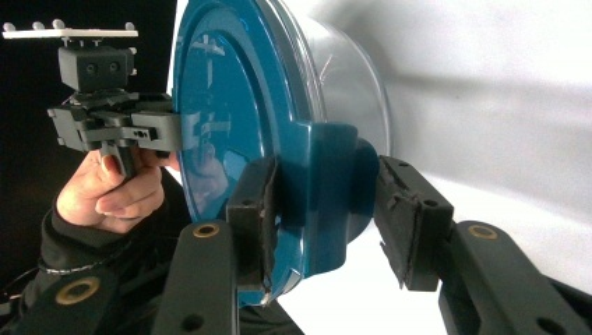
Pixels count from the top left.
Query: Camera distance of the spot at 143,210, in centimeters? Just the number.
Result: 28.2
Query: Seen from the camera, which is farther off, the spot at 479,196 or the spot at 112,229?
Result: spot at 112,229
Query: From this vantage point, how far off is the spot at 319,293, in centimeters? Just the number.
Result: 19.6
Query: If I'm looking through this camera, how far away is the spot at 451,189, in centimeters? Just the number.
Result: 12.9
